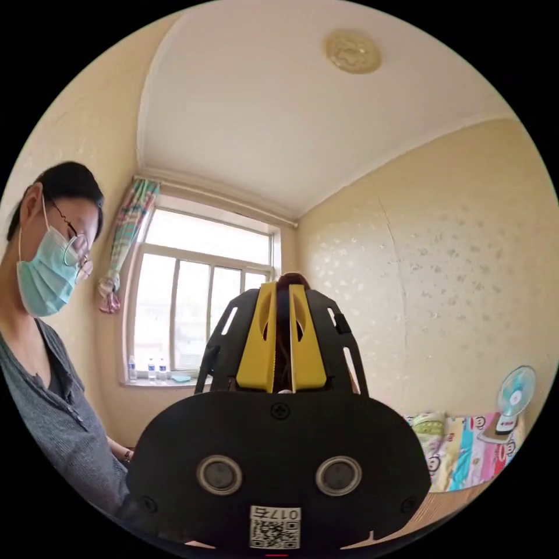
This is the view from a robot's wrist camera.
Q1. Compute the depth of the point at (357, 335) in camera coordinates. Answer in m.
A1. Approximately 1.687m.

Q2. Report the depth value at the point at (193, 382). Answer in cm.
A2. 161.4cm from the camera.

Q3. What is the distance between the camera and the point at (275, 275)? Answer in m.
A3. Maybe 2.626m.

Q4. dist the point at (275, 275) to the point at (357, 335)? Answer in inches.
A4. Looks like 60.1in.

